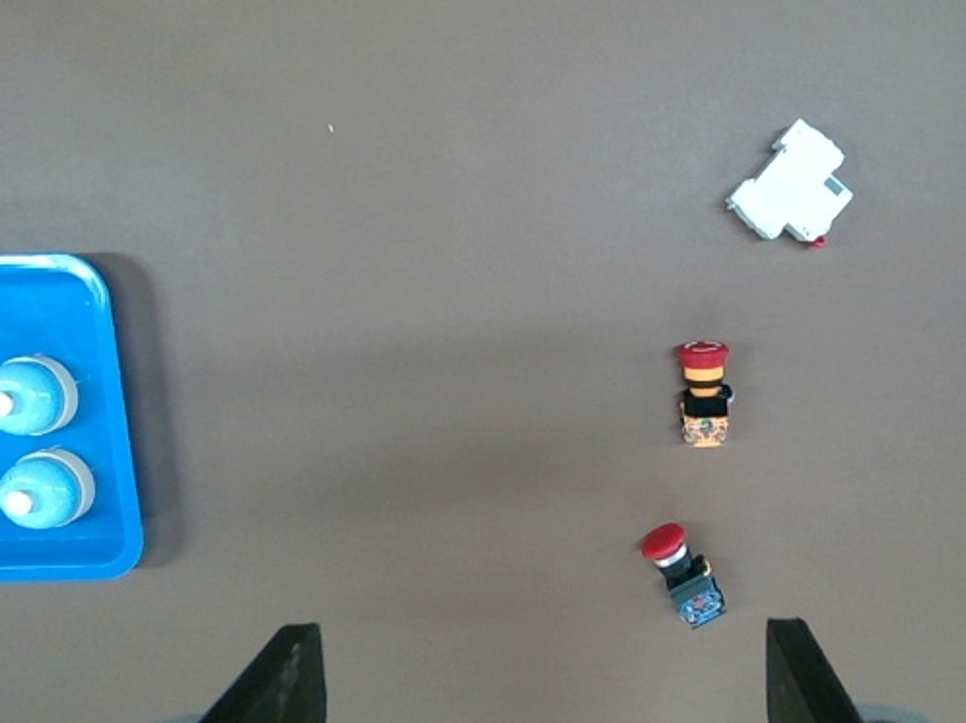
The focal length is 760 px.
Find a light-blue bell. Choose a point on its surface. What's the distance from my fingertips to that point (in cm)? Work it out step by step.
Where the fingertips would meet: at (545, 634), depth ≈ 16.4 cm
Light-blue bell: at (28, 397), depth ≈ 57.3 cm
Forward = object depth − fingertip depth = 57.3 − 16.4 = 40.9 cm
Right of the fingertips ≈ -42.6 cm
Down from the fingertips ≈ -3.2 cm
Straight-line distance = √(forward² + right² + down²) = √(40.9² + (-42.6)² + (-3.2)²) = 59.1 cm
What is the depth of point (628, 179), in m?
0.57
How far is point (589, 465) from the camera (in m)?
0.61
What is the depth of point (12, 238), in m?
0.59
